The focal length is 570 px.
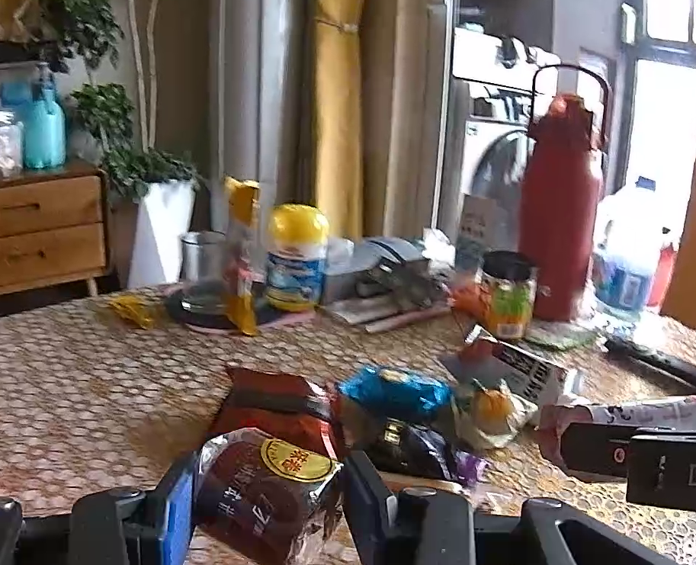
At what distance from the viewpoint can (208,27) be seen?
166.5 cm

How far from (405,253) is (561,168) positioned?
0.219m

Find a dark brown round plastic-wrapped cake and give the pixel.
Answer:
(271, 500)

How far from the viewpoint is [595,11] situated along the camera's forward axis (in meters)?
2.168

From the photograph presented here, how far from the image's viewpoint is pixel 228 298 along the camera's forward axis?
56.4cm

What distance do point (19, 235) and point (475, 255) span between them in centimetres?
126.8

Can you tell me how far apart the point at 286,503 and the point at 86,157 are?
1.745 m

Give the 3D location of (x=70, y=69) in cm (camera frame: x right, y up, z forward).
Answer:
(-82.8, 67.5, 153.3)

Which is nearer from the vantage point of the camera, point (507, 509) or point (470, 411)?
point (507, 509)

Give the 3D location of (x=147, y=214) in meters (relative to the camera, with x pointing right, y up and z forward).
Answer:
(-0.576, 0.204, 1.590)

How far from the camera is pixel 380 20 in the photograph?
159.7 cm

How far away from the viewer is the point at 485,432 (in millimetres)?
404

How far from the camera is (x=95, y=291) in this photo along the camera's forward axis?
63.10 inches

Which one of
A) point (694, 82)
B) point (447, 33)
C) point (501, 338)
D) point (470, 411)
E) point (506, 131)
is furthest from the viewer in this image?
point (694, 82)

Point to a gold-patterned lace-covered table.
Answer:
(34, 401)

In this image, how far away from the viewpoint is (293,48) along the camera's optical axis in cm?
163.9

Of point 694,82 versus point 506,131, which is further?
point 694,82

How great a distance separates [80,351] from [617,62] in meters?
2.678

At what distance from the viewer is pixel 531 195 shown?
639 mm
